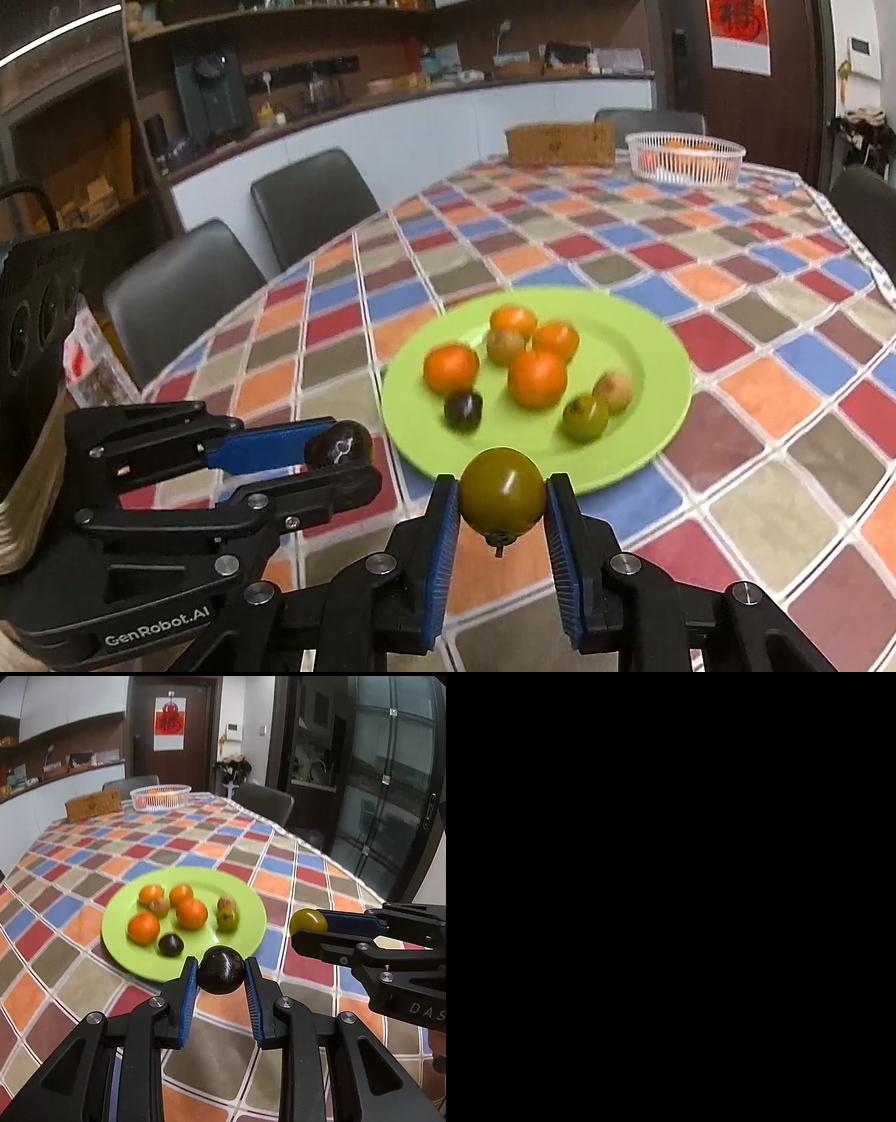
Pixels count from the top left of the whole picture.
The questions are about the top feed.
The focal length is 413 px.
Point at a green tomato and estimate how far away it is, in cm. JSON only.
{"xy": [502, 490], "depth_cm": 11.1}
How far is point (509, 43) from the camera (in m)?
1.694
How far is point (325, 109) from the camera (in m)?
1.335
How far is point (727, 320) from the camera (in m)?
0.335
